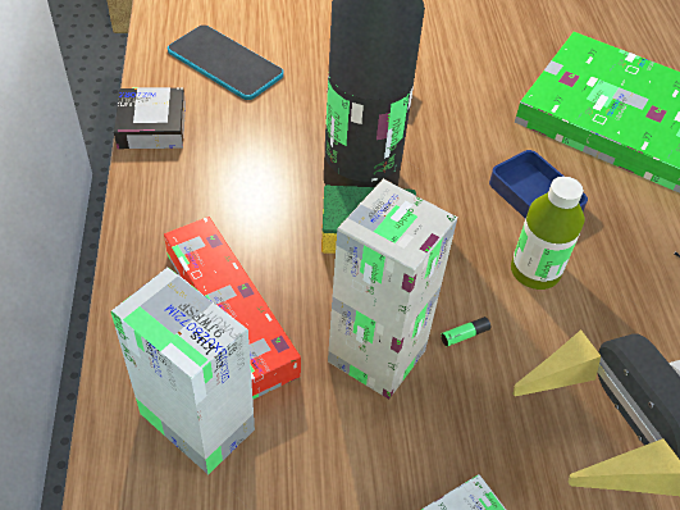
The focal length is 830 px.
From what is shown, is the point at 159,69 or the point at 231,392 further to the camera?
the point at 159,69

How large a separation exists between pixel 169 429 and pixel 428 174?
434 mm

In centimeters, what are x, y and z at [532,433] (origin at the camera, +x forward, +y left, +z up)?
(77.4, -17.8, -16.6)

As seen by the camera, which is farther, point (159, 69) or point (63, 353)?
point (63, 353)

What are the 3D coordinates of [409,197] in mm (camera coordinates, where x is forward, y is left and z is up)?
(679, -56, 46)

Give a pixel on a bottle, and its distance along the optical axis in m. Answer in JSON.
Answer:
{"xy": [548, 235], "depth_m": 0.815}

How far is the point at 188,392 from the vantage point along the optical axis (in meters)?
0.626

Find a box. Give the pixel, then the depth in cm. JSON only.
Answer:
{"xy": [187, 368], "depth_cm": 60.8}

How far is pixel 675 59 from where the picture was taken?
1139 mm

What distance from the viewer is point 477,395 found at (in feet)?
2.613

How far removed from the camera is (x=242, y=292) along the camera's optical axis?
81.3 centimetres

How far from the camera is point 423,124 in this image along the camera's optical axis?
1.033 meters

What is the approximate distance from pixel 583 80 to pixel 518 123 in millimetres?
100

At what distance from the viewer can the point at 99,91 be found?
2020 mm

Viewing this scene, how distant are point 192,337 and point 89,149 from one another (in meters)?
1.386

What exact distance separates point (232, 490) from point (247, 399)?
8.6 cm

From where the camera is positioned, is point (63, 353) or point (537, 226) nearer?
point (537, 226)

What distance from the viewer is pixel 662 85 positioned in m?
1.051

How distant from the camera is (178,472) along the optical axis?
2.401 ft

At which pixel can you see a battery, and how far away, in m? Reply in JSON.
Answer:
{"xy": [465, 331], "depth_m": 0.826}
